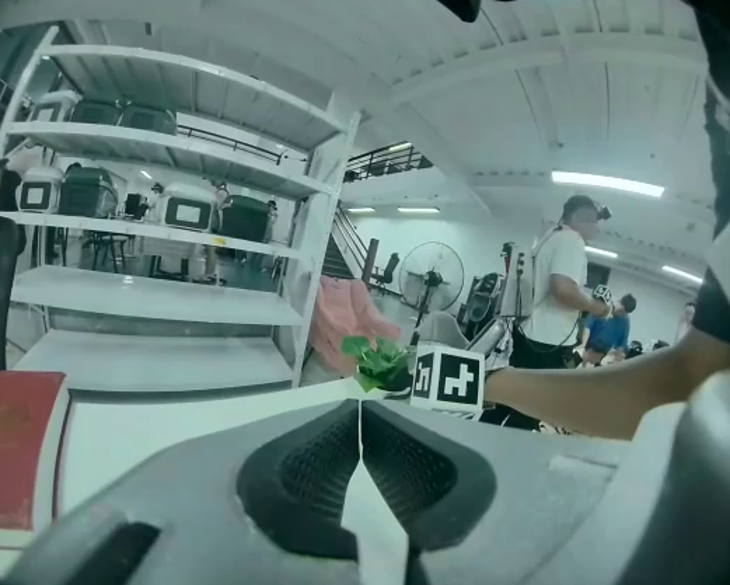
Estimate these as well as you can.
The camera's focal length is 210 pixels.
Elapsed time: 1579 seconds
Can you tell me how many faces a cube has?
A cube has six faces.
Camera-to-plant at (377, 361) range? Use meters. Answer in JSON.
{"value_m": 0.39}
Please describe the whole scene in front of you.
I see a large indoor space with a white shelving unit on the left holding several bins, and a big fan further back. Several people are around on the right, including one in a white shirt and a cap, and an arm reaches in near a cube with a black-and-white pattern. My gripper's dark jaws are at the bottom, with green leaves just beyond them.
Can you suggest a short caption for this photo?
Gripper's view of a busy workshop
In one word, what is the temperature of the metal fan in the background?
Unknown; a photo can't show me its temperature.
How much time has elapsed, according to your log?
1579 seconds
